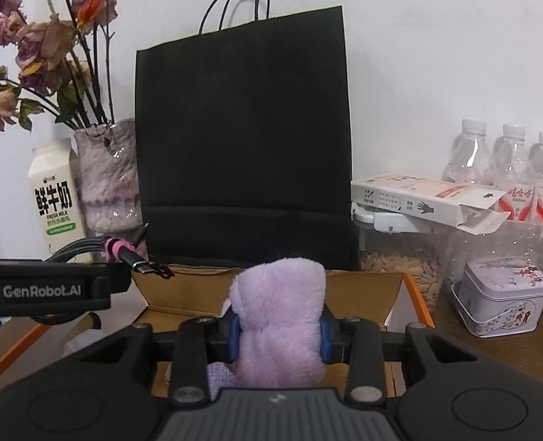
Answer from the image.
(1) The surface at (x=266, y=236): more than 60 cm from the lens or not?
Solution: Nope
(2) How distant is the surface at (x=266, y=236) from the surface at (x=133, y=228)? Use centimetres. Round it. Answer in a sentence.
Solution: distance from the surface at (x=133, y=228) to the surface at (x=266, y=236) is roughly 19 cm
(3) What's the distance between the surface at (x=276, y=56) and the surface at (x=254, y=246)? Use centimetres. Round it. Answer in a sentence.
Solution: The direct distance between the surface at (x=276, y=56) and the surface at (x=254, y=246) works out to 20 cm.
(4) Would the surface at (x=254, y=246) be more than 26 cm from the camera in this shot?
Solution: Yep
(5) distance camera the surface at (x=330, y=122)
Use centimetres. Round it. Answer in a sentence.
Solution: The surface at (x=330, y=122) appears at a camera distance of 26 cm.
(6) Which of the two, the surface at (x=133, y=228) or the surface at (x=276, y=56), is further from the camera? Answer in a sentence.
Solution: Given the surface at (x=133, y=228) and the surface at (x=276, y=56), the farther one from the lens is the surface at (x=133, y=228).
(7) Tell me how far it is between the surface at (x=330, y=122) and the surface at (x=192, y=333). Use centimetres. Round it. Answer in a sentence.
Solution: A straight line from the surface at (x=330, y=122) to the surface at (x=192, y=333) would be 23 cm long.
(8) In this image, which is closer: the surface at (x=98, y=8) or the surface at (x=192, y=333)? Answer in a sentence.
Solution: Measured from the camera, the closer of the surface at (x=98, y=8) and the surface at (x=192, y=333) is the surface at (x=192, y=333).
